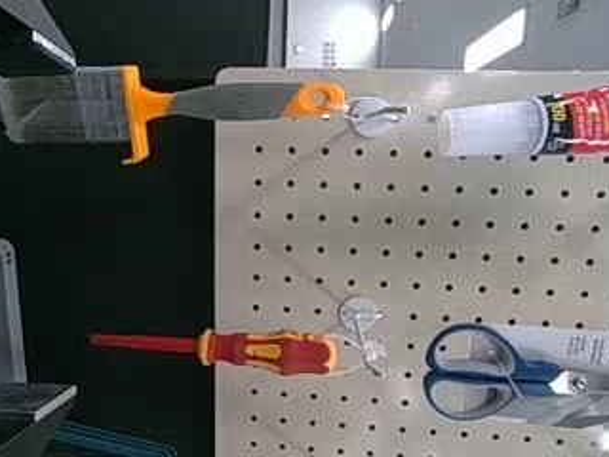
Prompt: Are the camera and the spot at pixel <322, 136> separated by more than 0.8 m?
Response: no

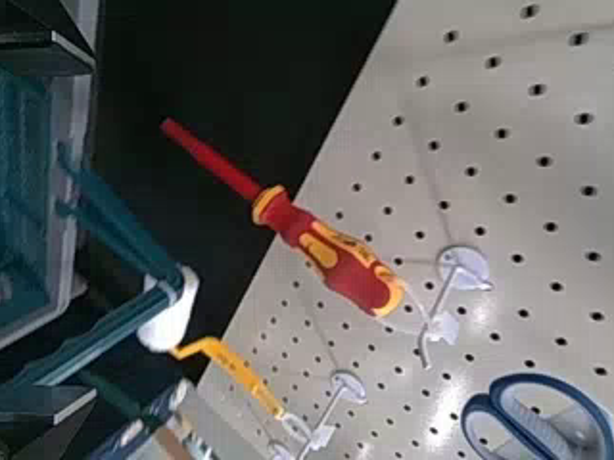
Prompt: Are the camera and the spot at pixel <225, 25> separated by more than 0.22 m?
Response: yes

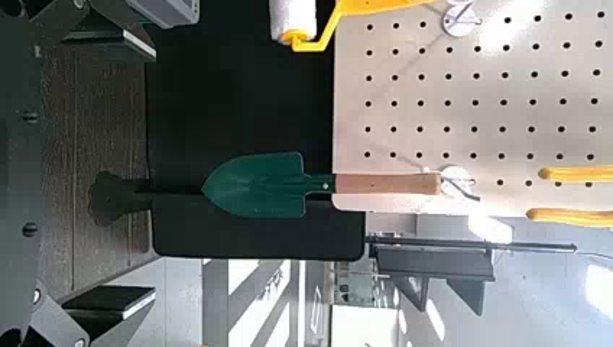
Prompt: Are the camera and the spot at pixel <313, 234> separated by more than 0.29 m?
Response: yes

